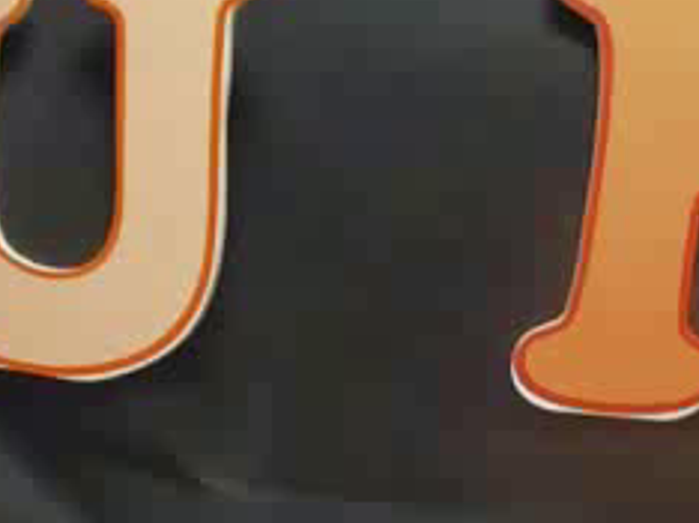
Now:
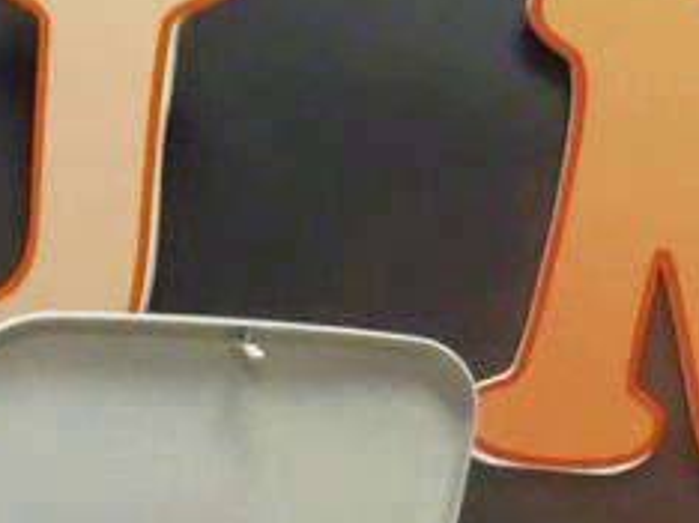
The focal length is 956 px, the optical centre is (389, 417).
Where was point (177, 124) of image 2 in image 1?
[237, 102]
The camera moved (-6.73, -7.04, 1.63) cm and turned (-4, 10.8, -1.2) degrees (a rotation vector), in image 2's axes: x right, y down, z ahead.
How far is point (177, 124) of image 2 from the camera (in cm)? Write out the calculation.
Same point in image 1: (237, 102)
Lens distortion: too large to triangulate
Depth ≈ 48.1 cm
